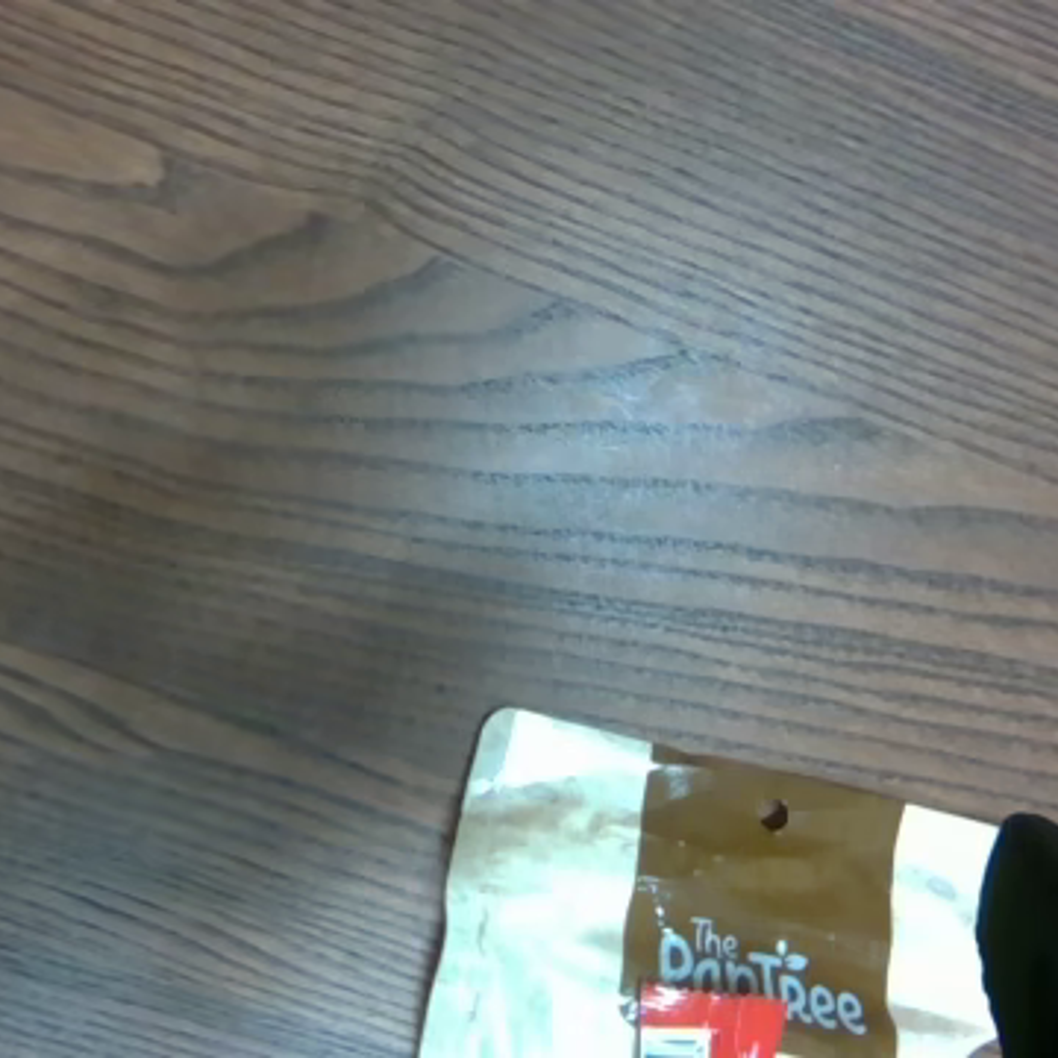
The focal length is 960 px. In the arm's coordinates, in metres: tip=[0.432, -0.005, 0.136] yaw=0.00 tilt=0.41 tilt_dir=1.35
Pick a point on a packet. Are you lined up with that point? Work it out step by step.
Packet: at (656, 865)
Where the gripper would land: (406, 631)
Offset right in the picture: about 0.064 m
Offset up in the picture: about -0.061 m
Picture right, in the arm's axes = (cos(yaw), sin(yaw)) = (cos(0.00), sin(0.00)) = (1.000, 0.000)
Picture up, in the arm's axes = (-sin(yaw), cos(yaw)) = (0.000, 1.000)
Move = offset right * picture right + offset up * picture up = 0.064 * (1.000, 0.000) + (-0.061) * (0.000, 1.000) = (0.064, -0.061) m
Goal = tip + move = (0.432, -0.005) + (0.064, -0.061) = (0.496, -0.066) m
Distance to move = sqrt(0.064^2 + (-0.061)^2) = 0.088 m
Lined up (within 0.02 m)? 0.088 >= 0.02, so no
